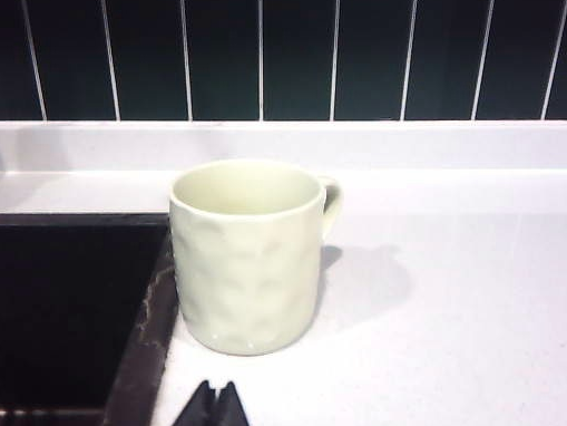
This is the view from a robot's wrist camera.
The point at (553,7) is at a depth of 20.4 inches.
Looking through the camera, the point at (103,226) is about 17.0 inches away.
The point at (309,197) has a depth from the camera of 12.2 inches.
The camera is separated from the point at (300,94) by 21.4 inches.
